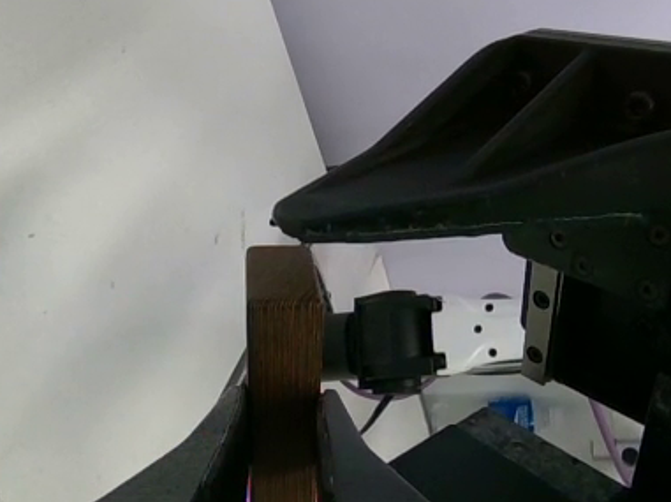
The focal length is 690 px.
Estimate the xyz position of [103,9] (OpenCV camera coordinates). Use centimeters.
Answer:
(-15.2, -15.7, 45.9)

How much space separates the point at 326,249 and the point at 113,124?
348mm

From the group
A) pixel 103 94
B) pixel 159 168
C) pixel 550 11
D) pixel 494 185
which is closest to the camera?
pixel 494 185

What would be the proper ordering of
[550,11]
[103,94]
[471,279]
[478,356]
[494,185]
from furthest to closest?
1. [471,279]
2. [550,11]
3. [478,356]
4. [103,94]
5. [494,185]

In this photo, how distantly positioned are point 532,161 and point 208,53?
1.585ft

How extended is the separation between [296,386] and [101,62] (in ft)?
1.226

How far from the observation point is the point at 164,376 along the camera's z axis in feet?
1.524

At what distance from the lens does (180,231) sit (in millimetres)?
509

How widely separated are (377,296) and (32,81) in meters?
0.312

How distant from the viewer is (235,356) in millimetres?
557

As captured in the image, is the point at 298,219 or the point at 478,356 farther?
the point at 478,356

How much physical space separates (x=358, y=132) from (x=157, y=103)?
35.6 centimetres

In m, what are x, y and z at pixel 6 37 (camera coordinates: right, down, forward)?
(-0.178, -0.115, 0.375)

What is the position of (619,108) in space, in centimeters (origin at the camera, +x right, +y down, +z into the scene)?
(6.2, -3.1, 15.7)

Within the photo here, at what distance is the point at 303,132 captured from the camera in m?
0.760

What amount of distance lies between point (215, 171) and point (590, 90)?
1.441ft

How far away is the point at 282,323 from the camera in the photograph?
131mm

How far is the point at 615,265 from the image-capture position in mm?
176

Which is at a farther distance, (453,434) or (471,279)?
(471,279)

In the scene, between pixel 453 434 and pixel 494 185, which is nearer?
pixel 494 185

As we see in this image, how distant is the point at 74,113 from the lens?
0.417m

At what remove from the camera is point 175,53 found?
1.756 feet

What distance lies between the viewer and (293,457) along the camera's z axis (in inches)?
5.61
